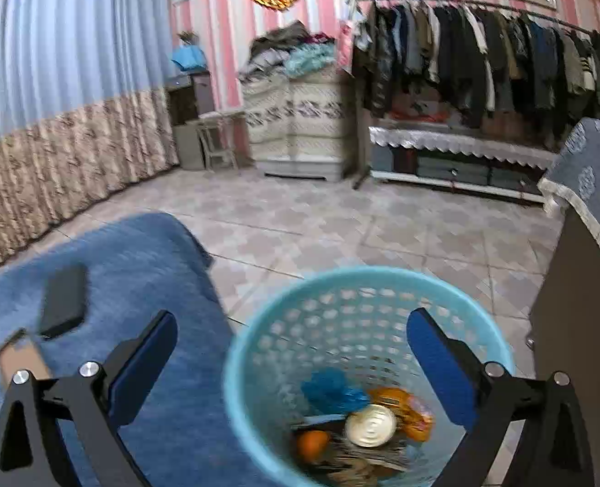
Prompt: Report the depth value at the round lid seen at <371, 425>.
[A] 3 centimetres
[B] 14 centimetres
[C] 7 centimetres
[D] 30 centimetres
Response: D

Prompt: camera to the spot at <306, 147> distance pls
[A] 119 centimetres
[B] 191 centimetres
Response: B

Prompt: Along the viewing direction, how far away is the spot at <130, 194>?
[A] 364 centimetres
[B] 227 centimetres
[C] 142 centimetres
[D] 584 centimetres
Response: B

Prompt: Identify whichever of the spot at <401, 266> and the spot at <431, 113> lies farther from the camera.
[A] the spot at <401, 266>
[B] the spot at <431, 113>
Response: B

